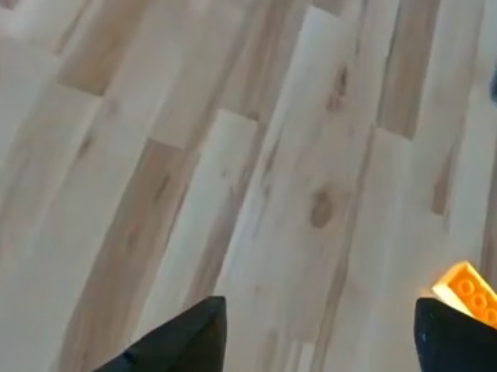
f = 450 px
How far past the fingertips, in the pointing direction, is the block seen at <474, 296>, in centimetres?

about 24.4 centimetres

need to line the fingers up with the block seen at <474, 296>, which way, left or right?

right

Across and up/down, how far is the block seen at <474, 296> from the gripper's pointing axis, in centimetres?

14.7 centimetres to the right / 11.7 centimetres down

